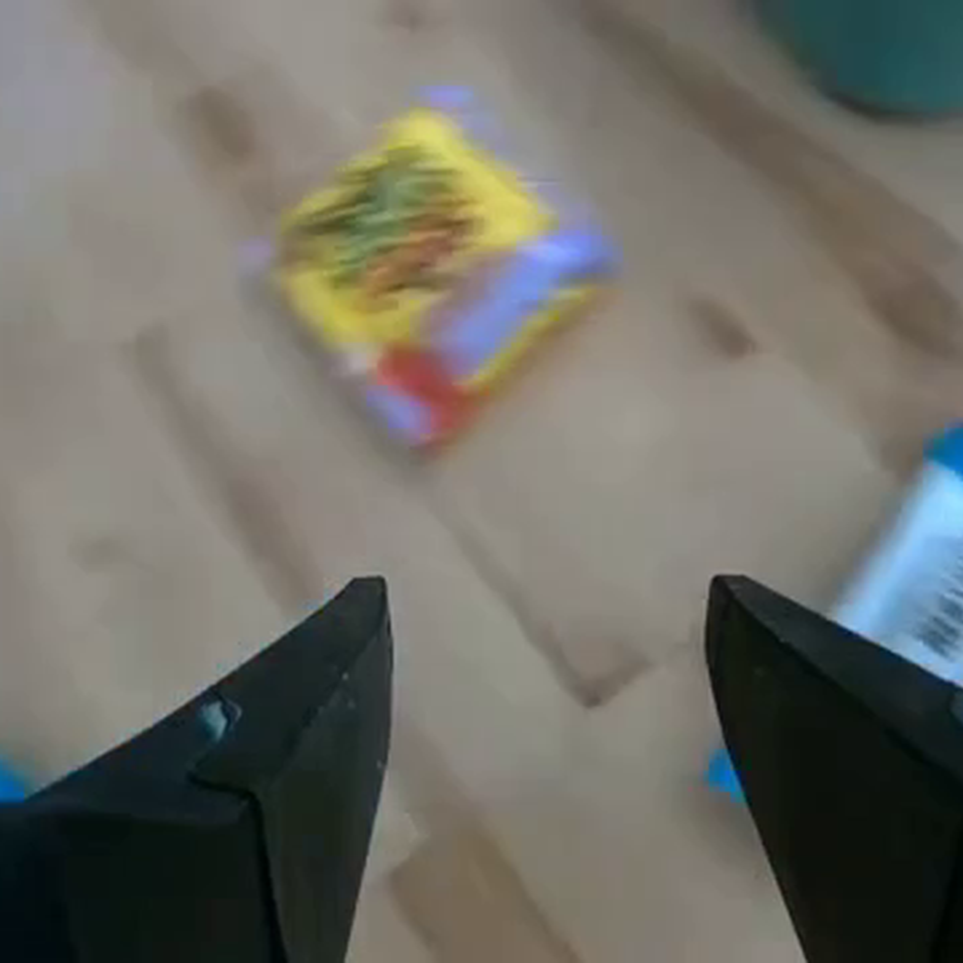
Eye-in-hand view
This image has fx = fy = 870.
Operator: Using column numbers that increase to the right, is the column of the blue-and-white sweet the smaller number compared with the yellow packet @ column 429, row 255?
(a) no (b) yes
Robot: a
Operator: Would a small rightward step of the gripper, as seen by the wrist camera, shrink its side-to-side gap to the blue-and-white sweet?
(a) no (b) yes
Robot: b
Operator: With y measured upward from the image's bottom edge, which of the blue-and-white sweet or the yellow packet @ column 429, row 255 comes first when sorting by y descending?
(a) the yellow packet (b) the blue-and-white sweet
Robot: a
